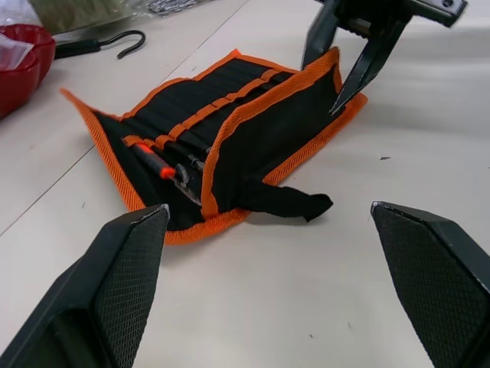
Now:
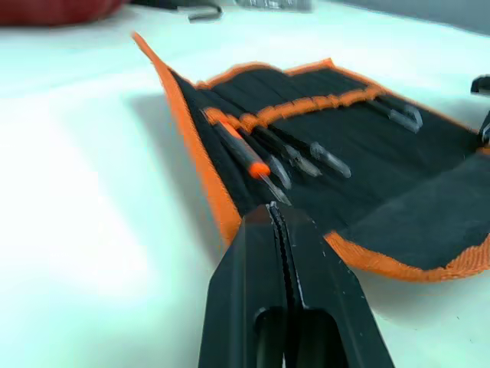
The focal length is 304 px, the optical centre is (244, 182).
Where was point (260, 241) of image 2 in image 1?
on the gripper
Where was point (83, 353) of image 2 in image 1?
out of view
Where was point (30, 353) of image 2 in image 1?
out of view
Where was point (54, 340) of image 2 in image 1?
out of view
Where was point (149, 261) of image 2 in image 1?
out of view
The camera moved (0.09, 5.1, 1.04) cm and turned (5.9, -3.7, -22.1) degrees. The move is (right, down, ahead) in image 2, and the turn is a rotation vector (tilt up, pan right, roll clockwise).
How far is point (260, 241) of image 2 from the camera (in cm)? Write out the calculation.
In image 1: it moves with the camera, so can't triangulate
Depth by eye: about 7.0 cm
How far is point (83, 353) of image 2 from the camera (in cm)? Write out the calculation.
In image 1: out of view, so can't triangulate
Depth by eye: about 8.3 cm
